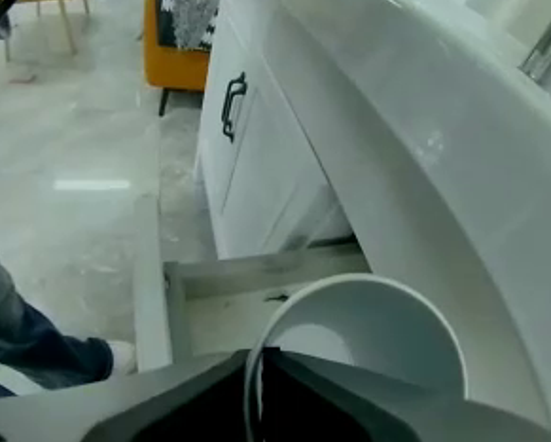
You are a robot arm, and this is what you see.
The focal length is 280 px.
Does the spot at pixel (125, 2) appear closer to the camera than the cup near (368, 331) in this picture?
no

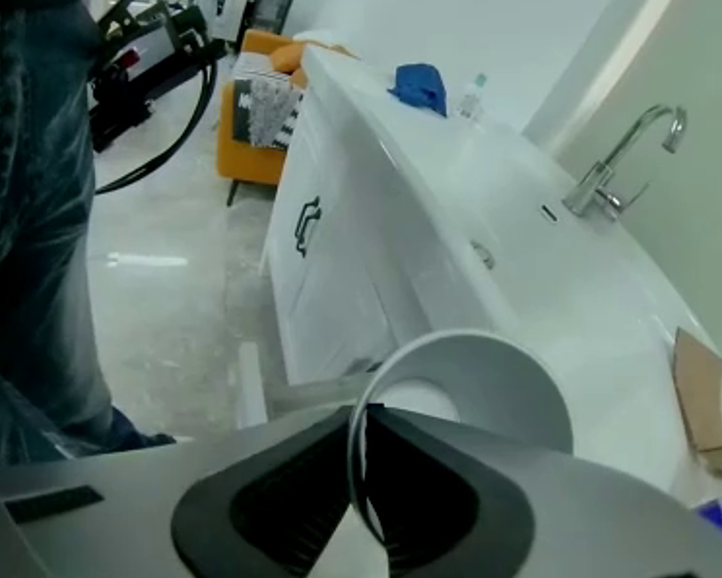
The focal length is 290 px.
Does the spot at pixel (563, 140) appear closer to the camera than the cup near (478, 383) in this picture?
no

